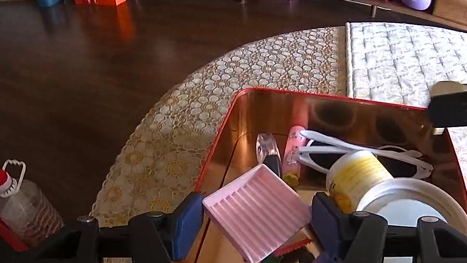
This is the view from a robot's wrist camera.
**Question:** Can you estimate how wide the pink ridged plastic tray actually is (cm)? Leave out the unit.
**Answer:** 4.2

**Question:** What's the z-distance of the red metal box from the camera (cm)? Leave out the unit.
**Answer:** 22.9

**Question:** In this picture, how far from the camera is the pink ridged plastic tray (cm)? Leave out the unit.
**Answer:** 15.1

